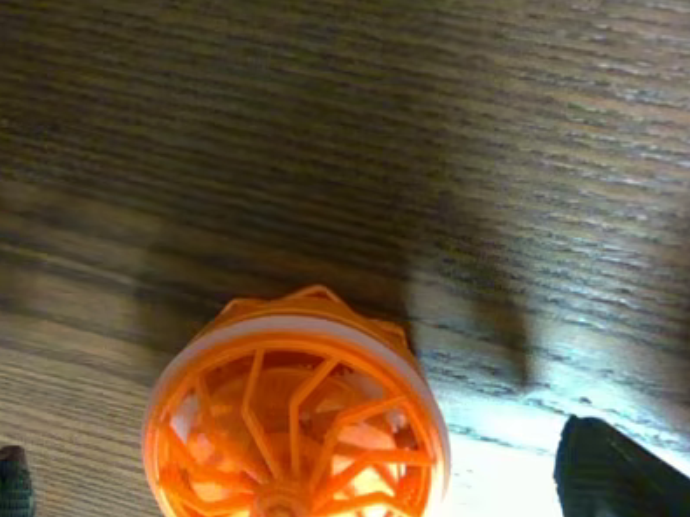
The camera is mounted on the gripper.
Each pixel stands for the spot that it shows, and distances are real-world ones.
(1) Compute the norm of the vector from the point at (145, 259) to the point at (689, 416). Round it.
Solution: Just about 4 inches.
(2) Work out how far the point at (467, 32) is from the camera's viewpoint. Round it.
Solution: Its depth is about 4 inches.
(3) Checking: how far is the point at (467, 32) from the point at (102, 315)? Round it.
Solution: Somewhere around 3 inches.
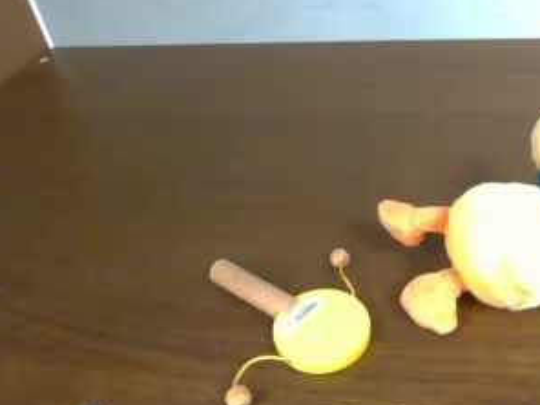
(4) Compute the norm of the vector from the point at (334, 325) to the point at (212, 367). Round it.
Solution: Just about 3 inches.
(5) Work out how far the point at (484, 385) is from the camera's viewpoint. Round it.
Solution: Its depth is about 10 inches.
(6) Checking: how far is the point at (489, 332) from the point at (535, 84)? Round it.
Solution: Somewhere around 11 inches.
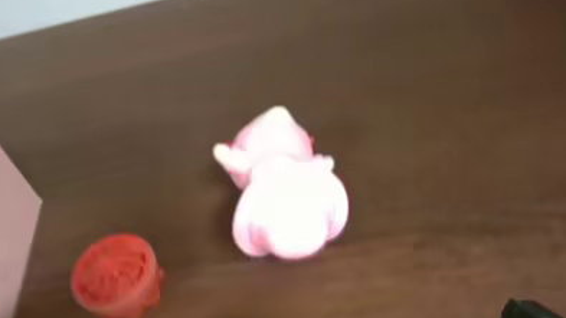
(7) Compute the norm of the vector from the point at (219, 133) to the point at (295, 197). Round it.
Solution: Just about 6 inches.
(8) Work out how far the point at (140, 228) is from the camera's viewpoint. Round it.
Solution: Its depth is about 12 inches.
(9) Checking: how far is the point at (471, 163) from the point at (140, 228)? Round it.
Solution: Somewhere around 9 inches.
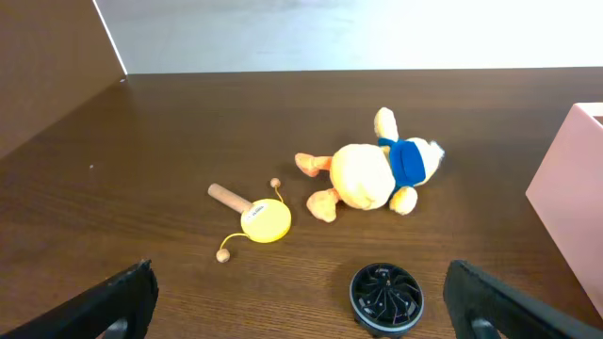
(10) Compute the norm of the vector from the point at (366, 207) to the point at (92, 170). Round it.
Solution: Just about 15 inches.
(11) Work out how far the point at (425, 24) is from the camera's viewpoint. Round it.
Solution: Its depth is about 21 inches.
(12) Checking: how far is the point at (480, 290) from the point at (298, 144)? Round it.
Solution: Somewhere around 14 inches.
